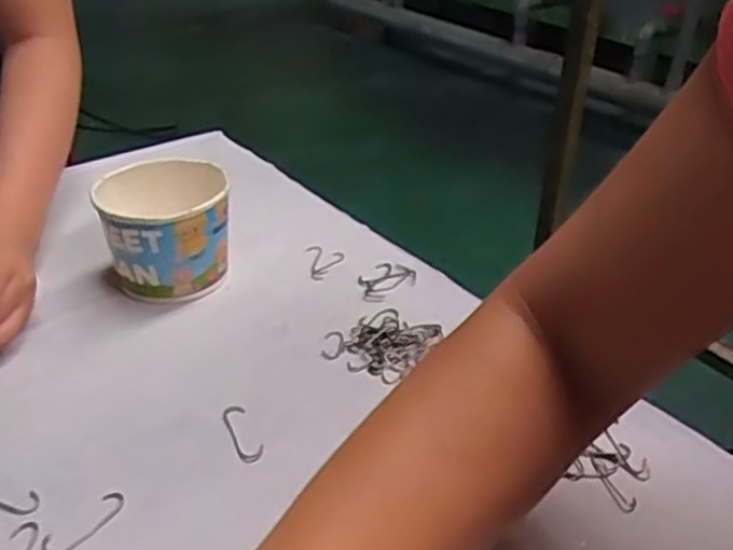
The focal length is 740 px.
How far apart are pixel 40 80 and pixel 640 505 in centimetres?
58.5

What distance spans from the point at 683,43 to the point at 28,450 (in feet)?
8.802

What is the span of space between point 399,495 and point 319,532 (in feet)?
0.099

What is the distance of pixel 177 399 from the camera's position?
43.7 centimetres

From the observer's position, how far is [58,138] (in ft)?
2.307

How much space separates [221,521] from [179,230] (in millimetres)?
201

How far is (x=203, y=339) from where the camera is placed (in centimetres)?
48.5

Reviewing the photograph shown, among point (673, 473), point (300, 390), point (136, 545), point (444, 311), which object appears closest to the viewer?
point (136, 545)

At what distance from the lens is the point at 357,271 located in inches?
22.04

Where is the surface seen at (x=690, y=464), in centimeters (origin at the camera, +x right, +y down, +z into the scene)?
(17.5, 10.2, 40.0)

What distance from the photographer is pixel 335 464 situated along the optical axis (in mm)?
283

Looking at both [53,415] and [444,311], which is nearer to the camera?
[53,415]

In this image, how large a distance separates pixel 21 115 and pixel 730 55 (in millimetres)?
600

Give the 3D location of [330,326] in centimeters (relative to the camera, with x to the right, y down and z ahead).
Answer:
(-2.4, 3.5, 50.1)

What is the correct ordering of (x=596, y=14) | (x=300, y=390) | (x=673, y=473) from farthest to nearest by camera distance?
(x=596, y=14) > (x=300, y=390) > (x=673, y=473)

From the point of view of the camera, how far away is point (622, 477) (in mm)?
396

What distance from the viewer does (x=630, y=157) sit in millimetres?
288

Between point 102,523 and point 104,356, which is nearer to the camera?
point 102,523

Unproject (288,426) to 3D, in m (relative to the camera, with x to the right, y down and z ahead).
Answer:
(-0.044, 0.086, 0.418)

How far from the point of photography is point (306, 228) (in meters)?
0.618

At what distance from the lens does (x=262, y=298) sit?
1.731 ft

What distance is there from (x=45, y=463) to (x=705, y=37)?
8.762 ft

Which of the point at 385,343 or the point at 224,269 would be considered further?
the point at 224,269
